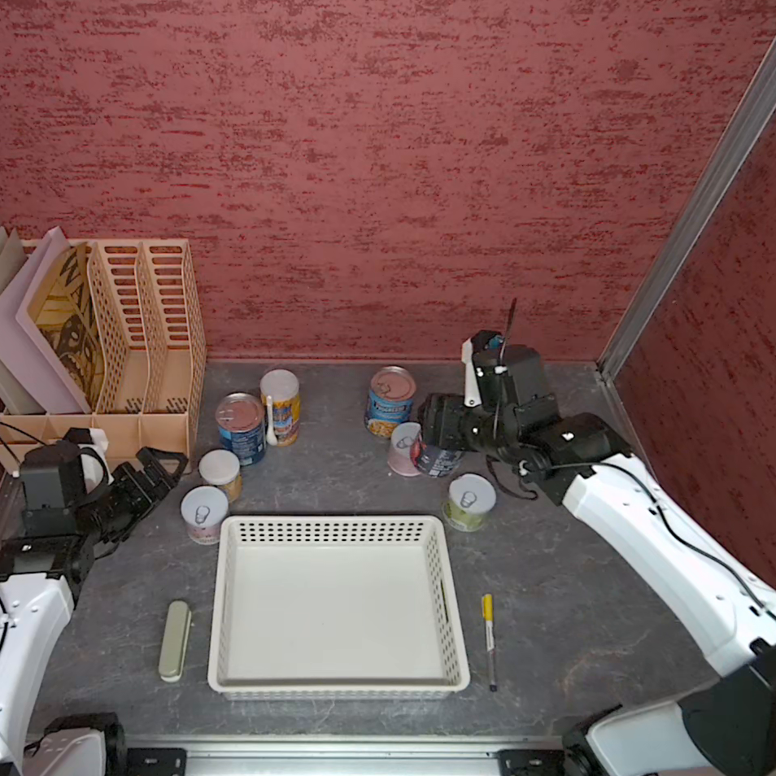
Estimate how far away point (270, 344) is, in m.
1.240
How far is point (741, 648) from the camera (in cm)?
42.3
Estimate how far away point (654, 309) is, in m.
1.126
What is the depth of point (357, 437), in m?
1.125
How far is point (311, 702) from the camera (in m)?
0.818
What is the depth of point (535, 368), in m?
0.588
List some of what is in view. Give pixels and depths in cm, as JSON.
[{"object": "pink folder", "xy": [12, 327], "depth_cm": 88.1}, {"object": "beige oblong case", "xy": [179, 616], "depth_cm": 85.7}, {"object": "yellow black patterned magazine", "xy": [67, 308], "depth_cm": 101.9}, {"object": "beige folder", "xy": [2, 258], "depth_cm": 95.7}, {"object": "yellow capped pen", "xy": [489, 600], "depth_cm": 89.9}]
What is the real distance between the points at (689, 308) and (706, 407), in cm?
18.1
